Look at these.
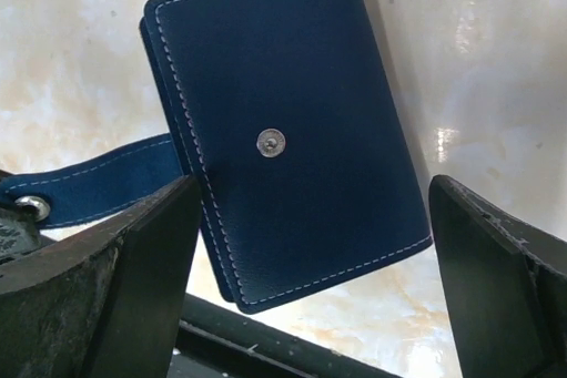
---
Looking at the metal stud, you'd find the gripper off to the right in this shot.
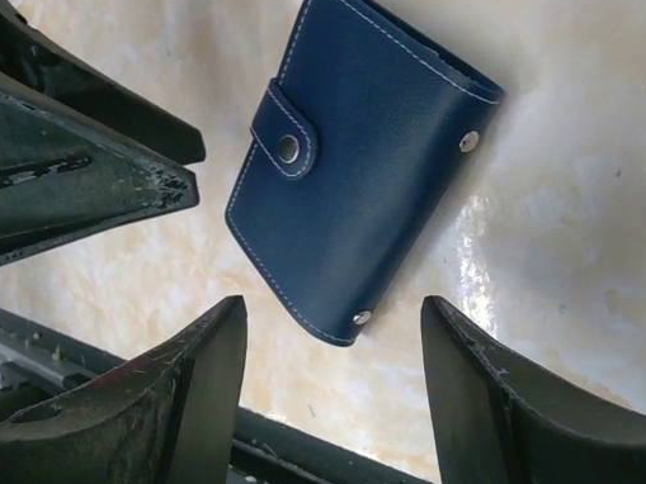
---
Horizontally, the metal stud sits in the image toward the right.
